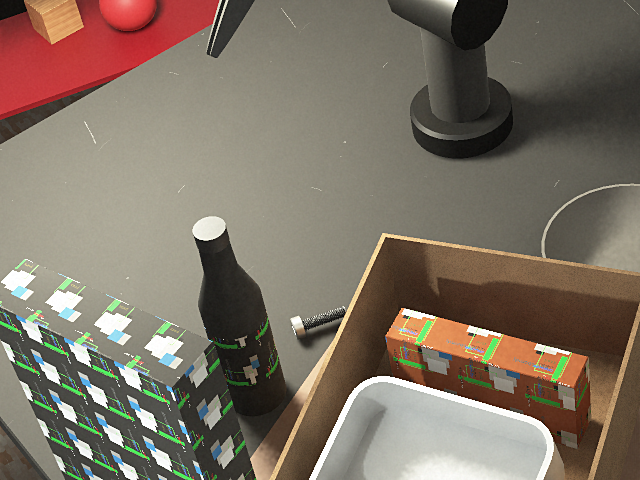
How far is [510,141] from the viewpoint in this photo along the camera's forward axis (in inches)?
66.73

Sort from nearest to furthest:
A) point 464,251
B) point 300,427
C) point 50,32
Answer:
point 300,427
point 464,251
point 50,32

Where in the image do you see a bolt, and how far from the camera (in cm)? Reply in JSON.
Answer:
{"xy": [315, 321], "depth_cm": 152.8}

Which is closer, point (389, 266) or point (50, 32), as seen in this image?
point (389, 266)

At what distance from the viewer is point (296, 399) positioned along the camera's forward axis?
147.9 cm

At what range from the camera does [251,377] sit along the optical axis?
4.698 feet

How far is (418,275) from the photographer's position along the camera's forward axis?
4.829 ft

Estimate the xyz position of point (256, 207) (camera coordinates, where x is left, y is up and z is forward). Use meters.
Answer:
(0.071, 0.036, 1.683)

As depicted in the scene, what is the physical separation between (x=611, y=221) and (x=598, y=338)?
0.169m

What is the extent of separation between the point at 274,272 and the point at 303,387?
16.6 centimetres

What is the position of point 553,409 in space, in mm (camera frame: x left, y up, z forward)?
(-210, -153, 1356)

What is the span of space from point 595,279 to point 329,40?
2.022 ft

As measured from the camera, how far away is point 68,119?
184.6 cm

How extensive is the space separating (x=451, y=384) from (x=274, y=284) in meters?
0.272

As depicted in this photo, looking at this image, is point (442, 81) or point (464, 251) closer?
point (464, 251)

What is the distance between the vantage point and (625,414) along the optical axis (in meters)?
1.330

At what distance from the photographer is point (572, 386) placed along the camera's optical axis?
1320 millimetres

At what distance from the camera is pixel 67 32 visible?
2.244m
